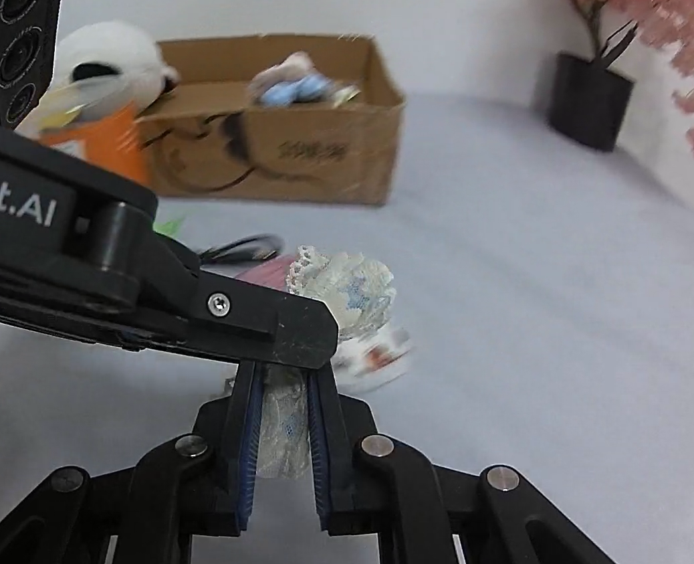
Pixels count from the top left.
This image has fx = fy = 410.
How much distance separates the camera from pixel <594, 211>? No need to be exact.
Answer:
About 32 cm.
How far does pixel <323, 128> lie from the point of view of this shot? No need to be exact.
Answer:
About 26 cm.
Let me check the distance from pixel <323, 128> to pixel <367, 313>. No need to be exact.
Answer:
About 16 cm.
Pick the farther one: pixel <495, 116> or pixel <367, 313>.
Answer:
Pixel <495, 116>.
Tell me the distance between pixel <227, 318> and pixel <410, 66>. No need to be exact.
Answer:
About 56 cm.
Pick the farther one: pixel <227, 318> or pixel <475, 35>.
Answer:
Pixel <475, 35>.
how far away is pixel <410, 66> from the camera in this shot
No need to be exact.
Answer:
About 53 cm.
